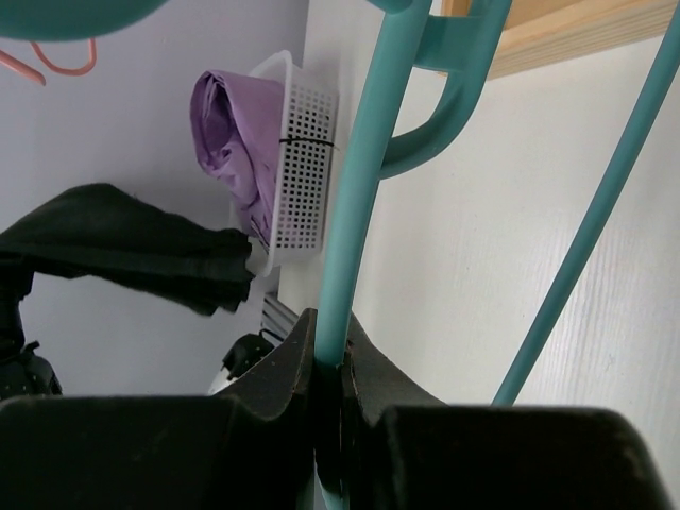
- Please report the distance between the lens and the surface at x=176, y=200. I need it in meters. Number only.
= 0.834
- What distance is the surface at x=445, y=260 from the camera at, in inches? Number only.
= 17.7
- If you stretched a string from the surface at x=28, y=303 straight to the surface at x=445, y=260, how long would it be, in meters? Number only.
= 0.747
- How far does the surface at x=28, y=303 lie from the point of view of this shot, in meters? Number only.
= 0.747
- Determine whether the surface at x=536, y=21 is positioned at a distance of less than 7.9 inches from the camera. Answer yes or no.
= No
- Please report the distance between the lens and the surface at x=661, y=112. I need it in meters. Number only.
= 0.276
